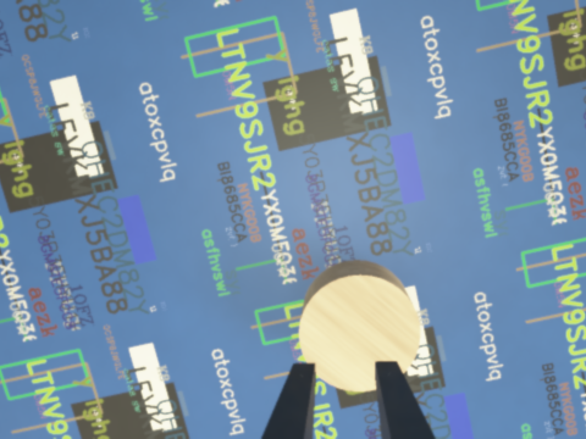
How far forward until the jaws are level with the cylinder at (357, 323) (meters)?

The axial distance from the jaws to the cylinder at (357, 323) is 0.105 m.

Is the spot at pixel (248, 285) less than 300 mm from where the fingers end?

yes

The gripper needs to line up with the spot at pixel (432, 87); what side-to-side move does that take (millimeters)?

Compared with the fingertips, the spot at pixel (432, 87) sits off to the side by 47 mm to the right.

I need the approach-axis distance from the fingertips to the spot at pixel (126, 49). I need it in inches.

Measured along the approach axis, the fingertips are short of the spot at pixel (126, 49) by 5.6 in.

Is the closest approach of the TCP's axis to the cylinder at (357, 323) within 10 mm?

no

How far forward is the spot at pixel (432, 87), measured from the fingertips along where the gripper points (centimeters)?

The remaining forward travel before the fingers are even with the spot at pixel (432, 87) is 14.3 cm.

